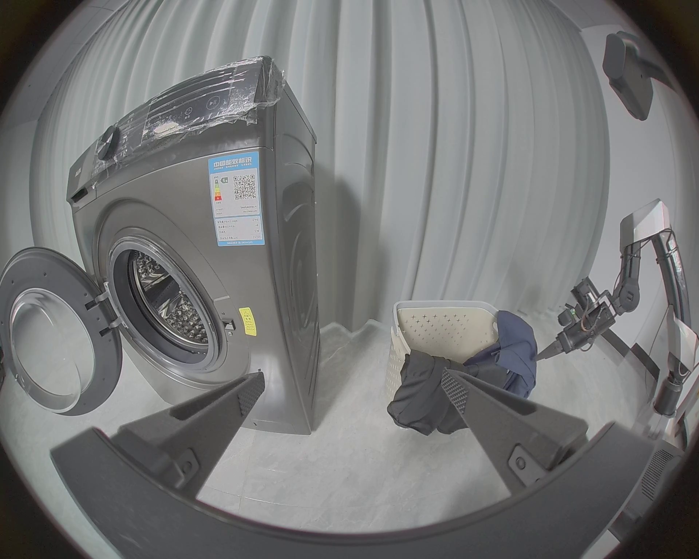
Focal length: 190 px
- Of the two, the washing machine at 219,239 and the spot at pixel 508,285, which is closest to the camera?
- The washing machine at 219,239.
- Please report how much more distance separates the camera from the spot at pixel 355,280 than from the spot at pixel 201,346. Measure in m.
- Approximately 0.406 metres.
- What's the distance to the spot at pixel 412,255 from the camera position, in m?
- Approximately 0.780 metres.
- I need to know which is nearer the camera, the spot at pixel 483,311 or the spot at pixel 419,210.
- The spot at pixel 483,311.
- distance the spot at pixel 508,285 and the washing machine at 219,239
Measure in m.
- Approximately 1.380 metres.
- What's the camera depth reading for the spot at pixel 375,305, in m?
- Approximately 0.996 metres.
